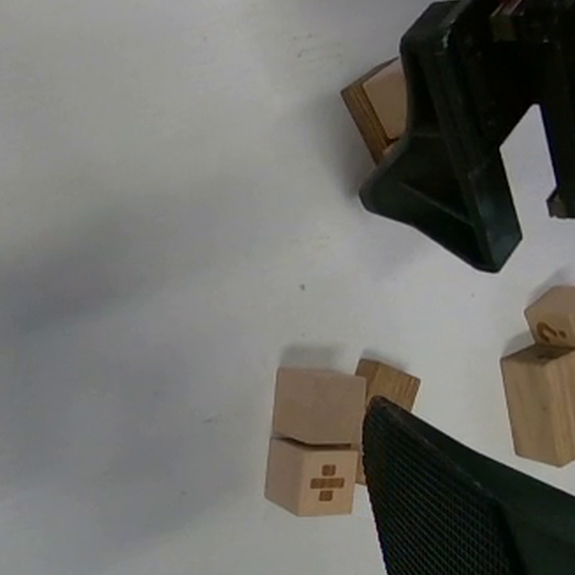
With x set to the block at (x=544, y=377)'s center column, would img[:, x:] contain the small cube at (x=308, y=482)'s center?
no

Suppose each object is pasted where the other one was. Is the small cube at (x=308, y=482) now to the right or left of the block at (x=544, y=377)?
right

